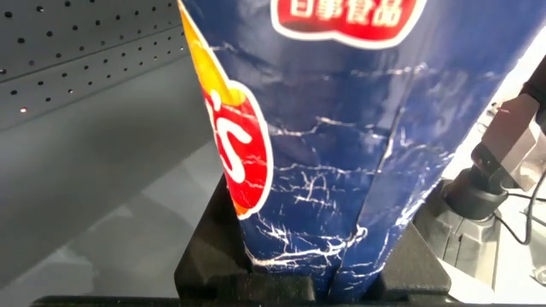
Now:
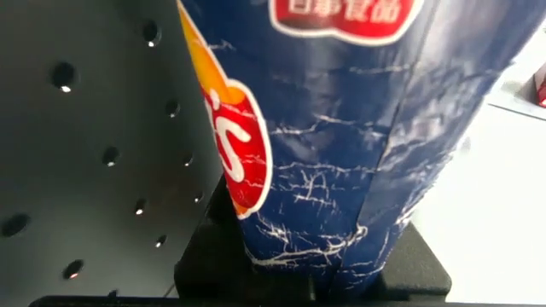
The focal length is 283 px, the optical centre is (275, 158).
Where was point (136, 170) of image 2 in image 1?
out of view
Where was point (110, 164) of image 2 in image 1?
out of view
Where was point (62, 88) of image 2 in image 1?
out of view
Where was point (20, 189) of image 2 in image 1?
out of view
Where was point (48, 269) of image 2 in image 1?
[61, 0]
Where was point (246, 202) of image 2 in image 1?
on the gripper
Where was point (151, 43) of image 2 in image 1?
out of view
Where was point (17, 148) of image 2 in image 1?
out of view
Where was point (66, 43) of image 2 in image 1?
out of view
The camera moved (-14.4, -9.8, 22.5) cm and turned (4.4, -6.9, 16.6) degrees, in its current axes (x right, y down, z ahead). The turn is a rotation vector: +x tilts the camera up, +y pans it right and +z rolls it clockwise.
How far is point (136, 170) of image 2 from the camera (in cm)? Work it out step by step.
Match in image 1: out of view, so can't triangulate
Estimated depth ≈ 8.9 cm
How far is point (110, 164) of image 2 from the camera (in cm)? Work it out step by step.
Match in image 1: out of view, so can't triangulate
Estimated depth ≈ 7.9 cm
